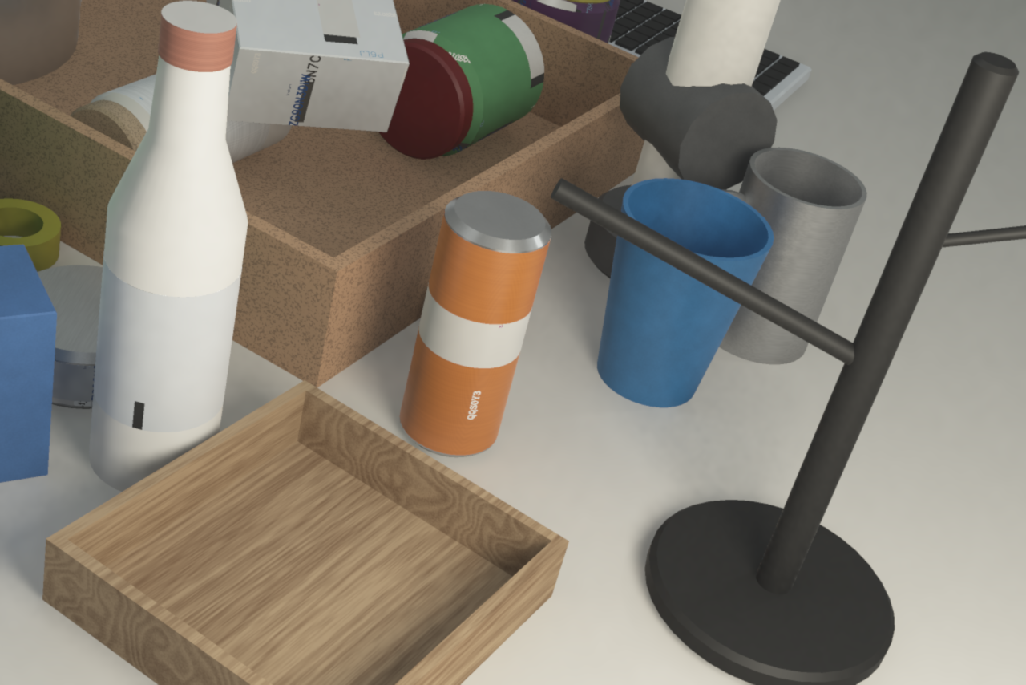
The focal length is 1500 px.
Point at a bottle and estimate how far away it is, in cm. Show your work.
Position in the image: (171, 261)
Edge pixels: (105, 241), (242, 253)
Size in the image = √((242 - 105)² + (253 - 241)²) = 138 px
Real size ≈ 5.8 cm
Distance from the camera = focal length × real size / size in the image = 1500 × 5.8 / 138 = 63.0 cm
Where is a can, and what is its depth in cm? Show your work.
Position in the image: (474, 322)
Edge pixels: (422, 311), (523, 337)
Size in the image = √((523 - 422)² + (337 - 311)²) = 104 px
Real size ≈ 5.2 cm
Distance from the camera = focal length × real size / size in the image = 1500 × 5.2 / 104 = 75.0 cm
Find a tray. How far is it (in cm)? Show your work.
Position in the image: (303, 559)
Edge pixels: (144, 479), (468, 676)
Size in the image = √((468 - 144)² + (676 - 479)²) = 379 px
Real size ≈ 16.7 cm
Distance from the camera = focal length × real size / size in the image = 1500 × 16.7 / 379 = 66.1 cm
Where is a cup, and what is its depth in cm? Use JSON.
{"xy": [667, 303], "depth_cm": 81.0}
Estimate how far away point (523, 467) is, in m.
0.787
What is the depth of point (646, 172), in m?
0.939
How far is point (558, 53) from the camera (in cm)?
110.1
